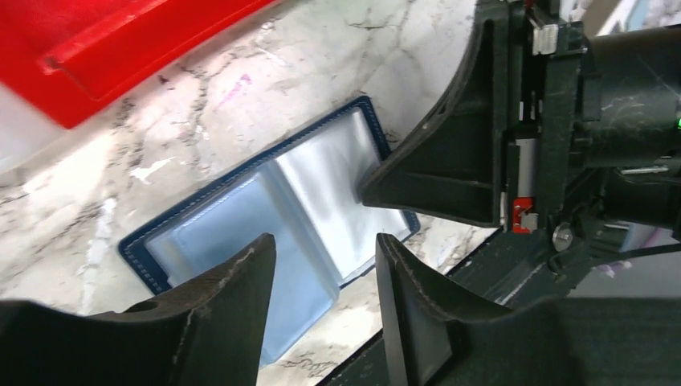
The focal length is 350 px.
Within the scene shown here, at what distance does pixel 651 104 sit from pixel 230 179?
18.6 cm

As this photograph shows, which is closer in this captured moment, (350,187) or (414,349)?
(414,349)

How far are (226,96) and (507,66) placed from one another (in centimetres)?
13.3

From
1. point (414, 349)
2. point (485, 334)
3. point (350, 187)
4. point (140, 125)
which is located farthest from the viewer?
point (350, 187)

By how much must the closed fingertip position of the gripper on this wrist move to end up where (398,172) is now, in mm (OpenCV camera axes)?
(38, -33, 46)

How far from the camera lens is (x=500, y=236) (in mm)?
306

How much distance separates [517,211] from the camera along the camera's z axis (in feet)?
0.525

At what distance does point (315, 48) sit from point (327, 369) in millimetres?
209

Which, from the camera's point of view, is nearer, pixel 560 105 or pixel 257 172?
pixel 560 105

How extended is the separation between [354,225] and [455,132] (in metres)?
0.094

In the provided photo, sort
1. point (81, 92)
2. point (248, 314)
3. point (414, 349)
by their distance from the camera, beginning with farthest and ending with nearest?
point (81, 92) → point (248, 314) → point (414, 349)

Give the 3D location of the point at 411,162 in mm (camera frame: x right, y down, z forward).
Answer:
(36, -18, 188)

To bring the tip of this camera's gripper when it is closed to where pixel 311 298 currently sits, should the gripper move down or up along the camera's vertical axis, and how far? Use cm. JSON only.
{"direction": "down", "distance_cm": 4.2}

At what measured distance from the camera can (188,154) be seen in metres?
0.177

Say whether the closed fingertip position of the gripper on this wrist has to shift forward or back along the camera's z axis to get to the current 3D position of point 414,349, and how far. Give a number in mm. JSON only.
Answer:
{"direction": "back", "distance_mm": 75}

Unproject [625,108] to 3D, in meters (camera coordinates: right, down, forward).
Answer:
(0.107, -0.034, 0.131)

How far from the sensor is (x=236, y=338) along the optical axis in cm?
8.9

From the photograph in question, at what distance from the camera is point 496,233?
0.305 meters

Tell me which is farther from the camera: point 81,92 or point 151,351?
point 81,92

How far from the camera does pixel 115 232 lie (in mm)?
167

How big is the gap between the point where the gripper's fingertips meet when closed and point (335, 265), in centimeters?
8.2

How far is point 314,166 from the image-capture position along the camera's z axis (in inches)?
8.25

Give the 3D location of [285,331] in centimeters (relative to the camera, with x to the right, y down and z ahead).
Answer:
(-3.4, 7.9, 20.4)

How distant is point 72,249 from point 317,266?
0.403 feet

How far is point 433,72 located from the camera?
0.240 meters

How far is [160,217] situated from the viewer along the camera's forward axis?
0.175 meters

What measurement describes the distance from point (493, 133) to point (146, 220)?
0.169 metres
